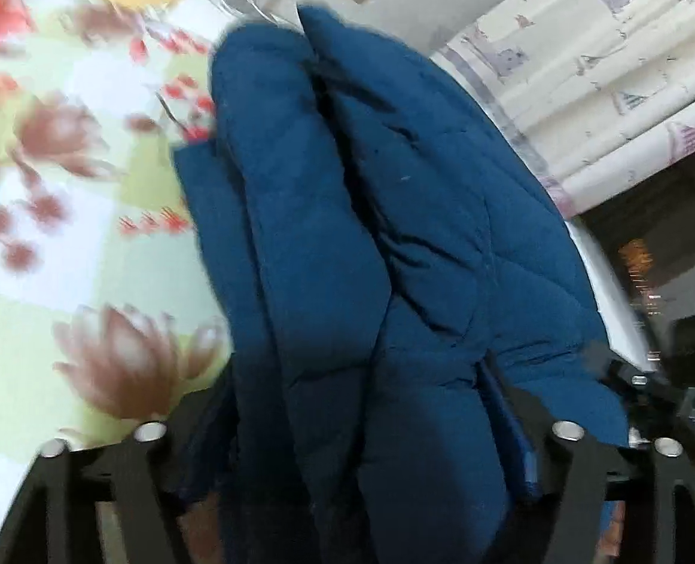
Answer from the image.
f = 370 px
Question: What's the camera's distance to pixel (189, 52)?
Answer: 246 millimeters

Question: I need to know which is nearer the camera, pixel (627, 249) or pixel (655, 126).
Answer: Pixel (655, 126)

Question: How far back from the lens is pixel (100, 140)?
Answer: 159 millimeters

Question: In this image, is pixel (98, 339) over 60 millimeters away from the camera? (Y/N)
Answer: Y

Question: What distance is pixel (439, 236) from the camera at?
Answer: 133 millimeters

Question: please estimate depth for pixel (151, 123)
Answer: 188 millimeters

